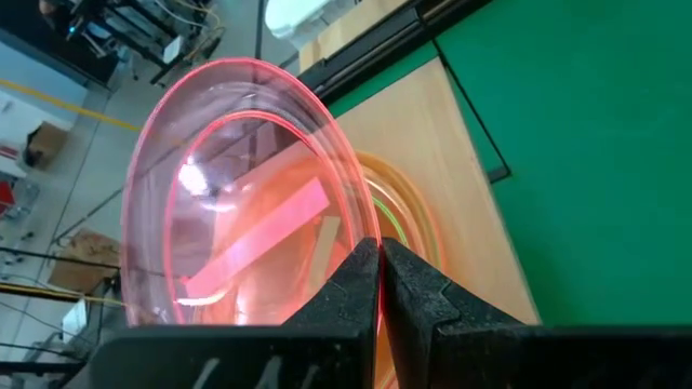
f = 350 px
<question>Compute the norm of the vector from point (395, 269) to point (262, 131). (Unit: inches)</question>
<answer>approx 3.7 in</answer>
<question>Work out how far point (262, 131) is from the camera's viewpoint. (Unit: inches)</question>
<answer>5.9 in or so.</answer>
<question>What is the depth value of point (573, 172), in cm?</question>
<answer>About 26.6 cm.</answer>
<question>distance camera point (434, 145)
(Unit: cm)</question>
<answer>It's roughly 17.5 cm from the lens.</answer>
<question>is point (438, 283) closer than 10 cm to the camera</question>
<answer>yes</answer>
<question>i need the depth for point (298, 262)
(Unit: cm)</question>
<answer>It's roughly 14.4 cm from the lens.</answer>
